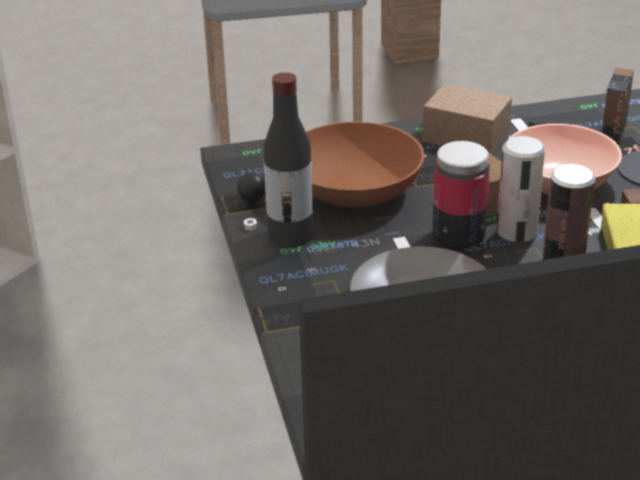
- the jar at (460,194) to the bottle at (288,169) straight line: 0.22 metres
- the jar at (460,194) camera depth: 1.47 metres
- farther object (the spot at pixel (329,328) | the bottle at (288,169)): The bottle at (288,169)
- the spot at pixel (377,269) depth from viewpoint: 1.46 metres
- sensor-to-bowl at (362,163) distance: 1.69 metres
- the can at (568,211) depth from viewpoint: 1.41 metres
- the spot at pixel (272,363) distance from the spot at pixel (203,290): 1.49 metres
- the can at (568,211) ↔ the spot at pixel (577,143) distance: 0.30 metres
